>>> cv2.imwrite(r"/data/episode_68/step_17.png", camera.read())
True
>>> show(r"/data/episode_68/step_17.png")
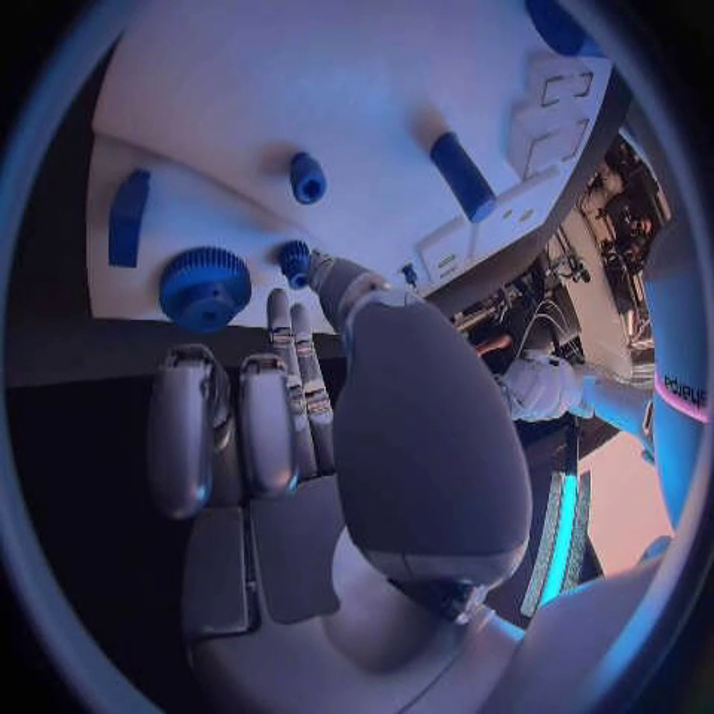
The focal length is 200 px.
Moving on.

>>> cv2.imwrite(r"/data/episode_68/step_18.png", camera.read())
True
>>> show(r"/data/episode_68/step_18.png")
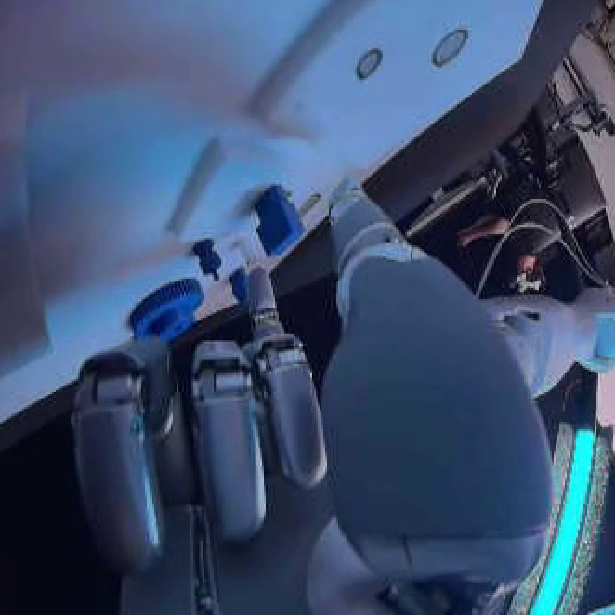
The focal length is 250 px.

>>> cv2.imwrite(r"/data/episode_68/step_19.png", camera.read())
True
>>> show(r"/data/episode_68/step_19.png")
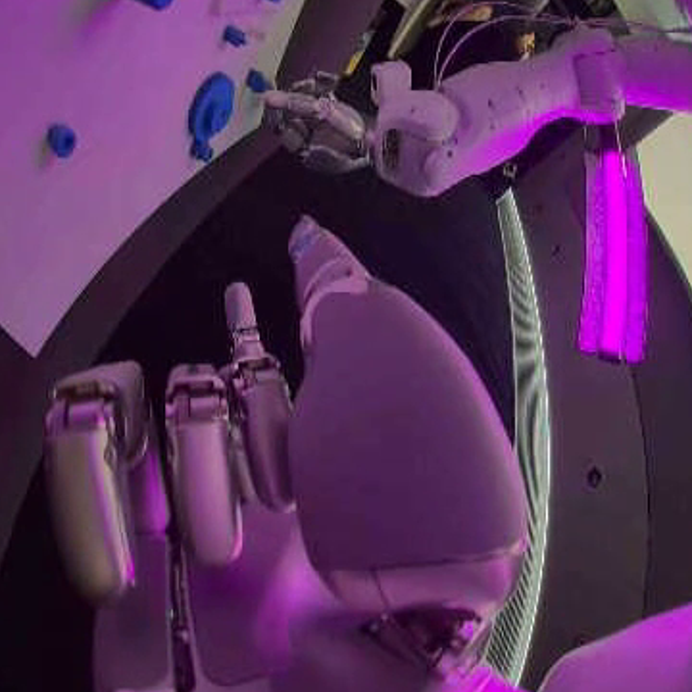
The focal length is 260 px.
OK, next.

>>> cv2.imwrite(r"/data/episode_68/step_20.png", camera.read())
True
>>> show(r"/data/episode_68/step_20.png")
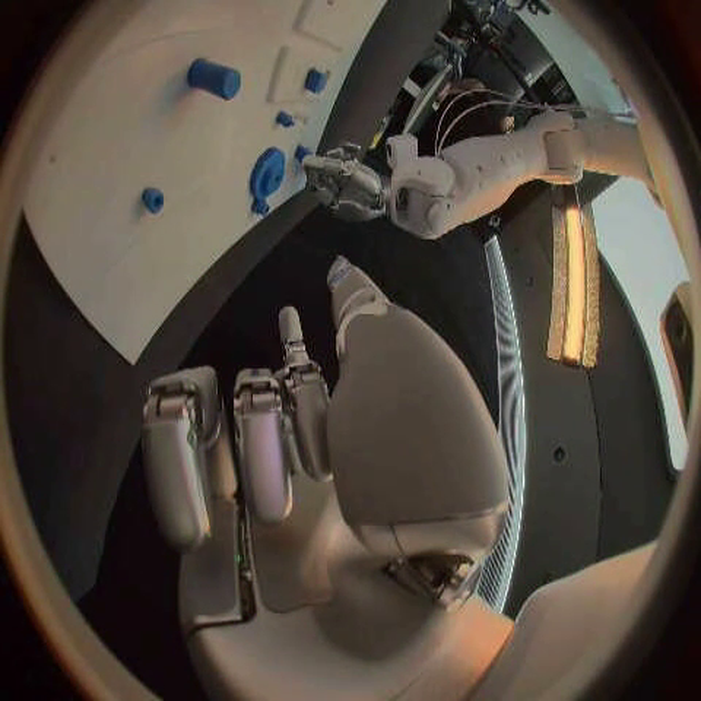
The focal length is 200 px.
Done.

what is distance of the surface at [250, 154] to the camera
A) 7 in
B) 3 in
A
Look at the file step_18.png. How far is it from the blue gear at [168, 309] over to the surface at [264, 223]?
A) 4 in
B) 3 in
A
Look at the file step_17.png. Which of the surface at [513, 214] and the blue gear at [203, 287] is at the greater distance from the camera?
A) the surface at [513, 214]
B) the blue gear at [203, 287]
A
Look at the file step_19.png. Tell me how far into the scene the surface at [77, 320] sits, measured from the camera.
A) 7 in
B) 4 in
A
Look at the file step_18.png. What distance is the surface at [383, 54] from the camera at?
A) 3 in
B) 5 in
A
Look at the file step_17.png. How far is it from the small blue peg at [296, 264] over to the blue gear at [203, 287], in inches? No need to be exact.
2 in
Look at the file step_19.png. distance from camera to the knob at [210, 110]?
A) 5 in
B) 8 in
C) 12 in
B
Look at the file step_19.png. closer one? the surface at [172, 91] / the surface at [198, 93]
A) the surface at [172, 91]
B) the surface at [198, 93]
A
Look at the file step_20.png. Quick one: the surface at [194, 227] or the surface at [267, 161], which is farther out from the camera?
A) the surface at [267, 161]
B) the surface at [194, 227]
A
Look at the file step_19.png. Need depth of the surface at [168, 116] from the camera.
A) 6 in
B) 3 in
A
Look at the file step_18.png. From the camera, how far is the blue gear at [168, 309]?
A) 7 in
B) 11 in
A
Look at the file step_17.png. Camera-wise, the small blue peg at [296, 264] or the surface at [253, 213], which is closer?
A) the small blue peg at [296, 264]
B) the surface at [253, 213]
B
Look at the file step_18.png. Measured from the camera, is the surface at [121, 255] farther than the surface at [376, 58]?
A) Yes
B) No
A
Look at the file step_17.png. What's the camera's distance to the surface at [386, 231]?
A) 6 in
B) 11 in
A
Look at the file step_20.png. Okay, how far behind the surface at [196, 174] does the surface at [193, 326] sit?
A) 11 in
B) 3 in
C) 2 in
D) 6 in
D
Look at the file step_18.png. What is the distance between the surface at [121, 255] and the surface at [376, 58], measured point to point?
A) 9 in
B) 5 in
B
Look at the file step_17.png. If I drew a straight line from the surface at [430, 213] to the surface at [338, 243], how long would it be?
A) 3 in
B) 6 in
A
